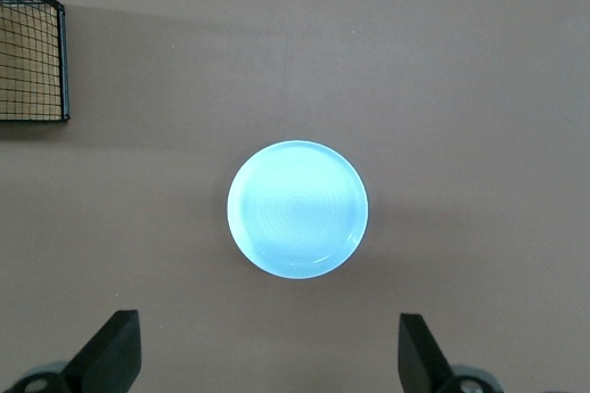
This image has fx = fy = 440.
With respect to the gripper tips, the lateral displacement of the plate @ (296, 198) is 0.6 cm right.
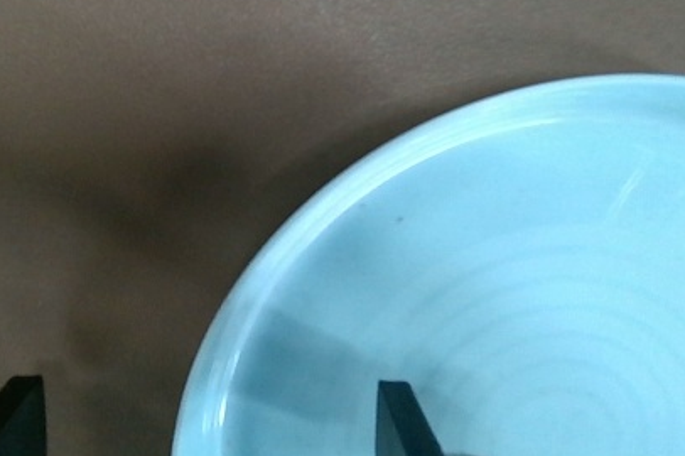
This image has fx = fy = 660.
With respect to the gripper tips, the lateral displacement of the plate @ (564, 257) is 8.1 cm right.
